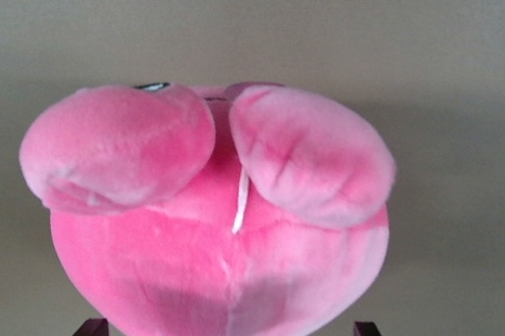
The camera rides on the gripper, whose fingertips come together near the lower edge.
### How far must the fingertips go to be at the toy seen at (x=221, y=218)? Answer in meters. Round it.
0.05

